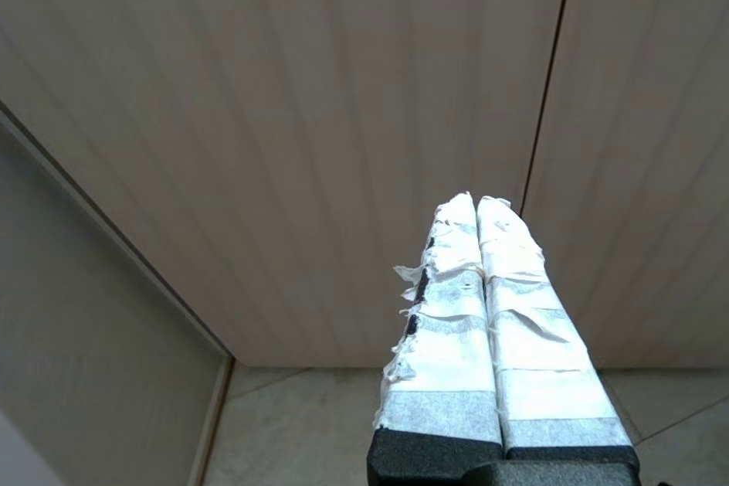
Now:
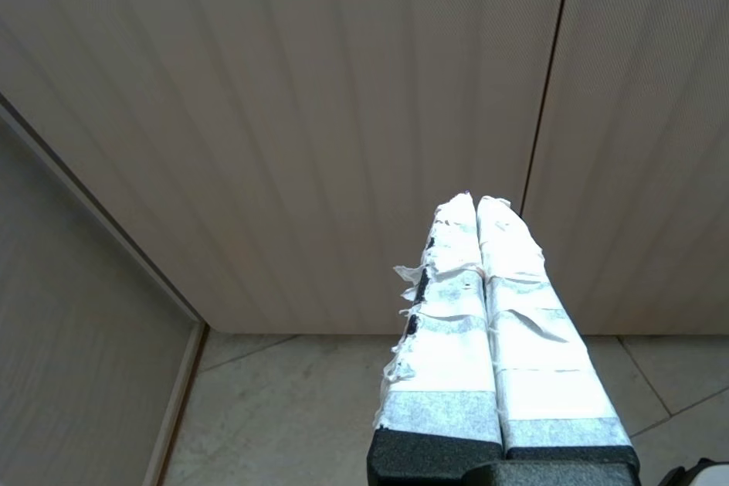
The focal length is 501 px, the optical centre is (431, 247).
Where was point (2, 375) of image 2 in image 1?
[82, 419]
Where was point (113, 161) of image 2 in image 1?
[172, 244]
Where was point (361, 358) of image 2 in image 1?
[371, 387]
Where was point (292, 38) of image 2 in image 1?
[326, 169]
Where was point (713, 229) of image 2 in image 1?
[670, 291]
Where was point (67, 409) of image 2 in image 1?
[127, 442]
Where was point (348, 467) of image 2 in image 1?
out of view
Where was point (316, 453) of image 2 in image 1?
[332, 473]
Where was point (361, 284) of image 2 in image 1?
[372, 330]
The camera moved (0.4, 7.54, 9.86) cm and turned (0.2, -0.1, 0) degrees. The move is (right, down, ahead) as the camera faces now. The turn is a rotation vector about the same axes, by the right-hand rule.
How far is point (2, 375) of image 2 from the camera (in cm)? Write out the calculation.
Same point in image 1: (82, 419)
Lens distortion: small
With the camera's turn undone = (82, 419) rotated by (-0.2, 0.1, 0) degrees = (83, 421)
Shift in x = 83 - 2 = 81 px
Pixels from centre = 83 - 431 = -348 px
Depth = (focal length * move right - pixels from centre * move ahead) / shift = (501 * 0.4 - (-348) * 9.86) / 81 = (200.4 - (-3431.28)) / 81 = 3631.68 / 81 = 44.8 cm
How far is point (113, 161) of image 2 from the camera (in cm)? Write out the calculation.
Same point in image 1: (172, 244)
Lens distortion: small
With the camera's turn undone = (172, 244) rotated by (-0.2, 0.1, 0) degrees = (173, 246)
Shift in y = 246 - 161 = 85 px
Pixels from centre = 246 - 247 = -1 px
Depth = (focal length * move down - pixels from centre * move ahead) / shift = (501 * 7.54 - (-1) * 9.86) / 85 = (3777.54 - (-9.86)) / 85 = 3787.4 / 85 = 44.6 cm
